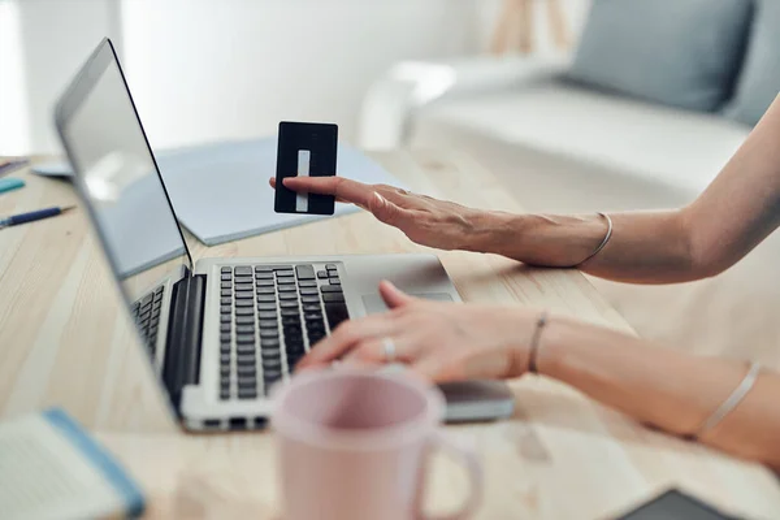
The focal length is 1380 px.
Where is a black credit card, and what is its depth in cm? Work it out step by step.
Pixel: (304, 161)
Opposite edges: (300, 212), (310, 122)
Size in pixels = √((310 − 300)² + (212 − 122)²) = 91 px
True size ≈ 8.4 cm
Distance from the camera = focal length × true size / size in pixels = 1380 × 8.4 / 91 = 127.4 cm
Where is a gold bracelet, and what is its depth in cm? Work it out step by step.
Pixel: (536, 342)
Opposite edges: (531, 372), (542, 311)
Size in pixels = √((542 − 531)² + (372 − 311)²) = 62 px
True size ≈ 4.7 cm
Distance from the camera = focal length × true size / size in pixels = 1380 × 4.7 / 62 = 104.6 cm
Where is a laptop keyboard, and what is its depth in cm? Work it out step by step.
Pixel: (272, 321)
Opposite edges: (220, 398), (325, 264)
Size in pixels = √((325 − 220)² + (398 − 264)²) = 170 px
True size ≈ 13.9 cm
Distance from the camera = focal length × true size / size in pixels = 1380 × 13.9 / 170 = 112.8 cm
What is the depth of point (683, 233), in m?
1.363
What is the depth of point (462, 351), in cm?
103.5
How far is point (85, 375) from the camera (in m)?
1.084
